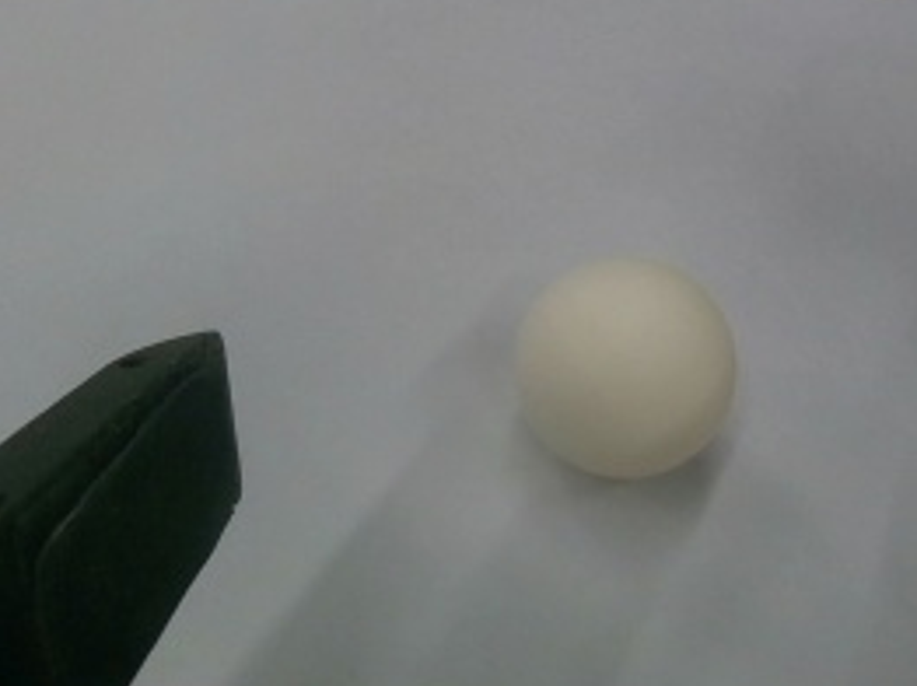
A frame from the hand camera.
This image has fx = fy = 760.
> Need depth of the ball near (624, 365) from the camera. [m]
It's 0.124 m away.
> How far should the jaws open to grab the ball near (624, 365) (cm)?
Probably around 3.9 cm.
